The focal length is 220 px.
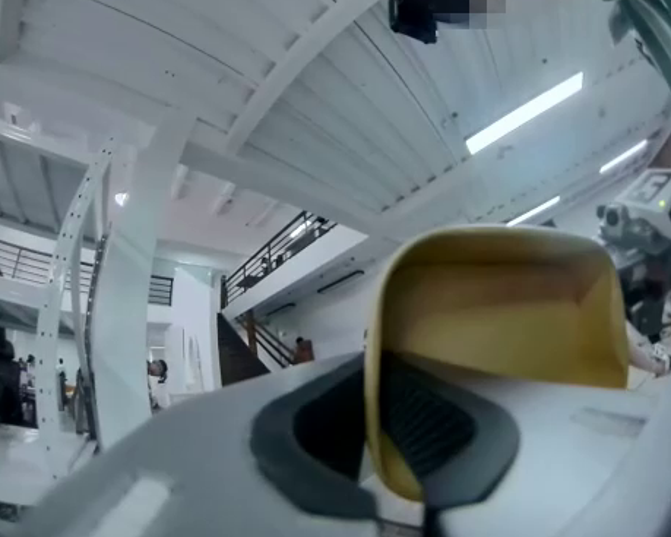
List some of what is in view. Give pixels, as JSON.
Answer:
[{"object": "container", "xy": [500, 310]}]

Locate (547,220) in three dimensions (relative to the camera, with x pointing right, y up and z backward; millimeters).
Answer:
(4863, 1015, -3661)

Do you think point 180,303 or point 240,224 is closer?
point 180,303

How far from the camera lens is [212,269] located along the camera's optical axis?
7017 millimetres

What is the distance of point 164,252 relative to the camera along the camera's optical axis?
5.780m

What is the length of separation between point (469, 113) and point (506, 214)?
2.533 meters

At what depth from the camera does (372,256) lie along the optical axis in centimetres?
402.8

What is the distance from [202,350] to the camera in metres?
2.711

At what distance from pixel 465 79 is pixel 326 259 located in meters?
2.751

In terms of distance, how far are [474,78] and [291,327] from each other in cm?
555.2

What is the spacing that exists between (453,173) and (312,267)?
241.9cm

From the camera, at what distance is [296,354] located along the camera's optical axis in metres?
3.694

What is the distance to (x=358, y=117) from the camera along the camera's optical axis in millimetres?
1494

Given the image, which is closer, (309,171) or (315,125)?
(315,125)

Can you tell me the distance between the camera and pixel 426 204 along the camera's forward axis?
2487mm

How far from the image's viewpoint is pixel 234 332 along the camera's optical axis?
15.916ft

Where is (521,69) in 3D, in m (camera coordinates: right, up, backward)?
(1.495, 1.633, -0.998)
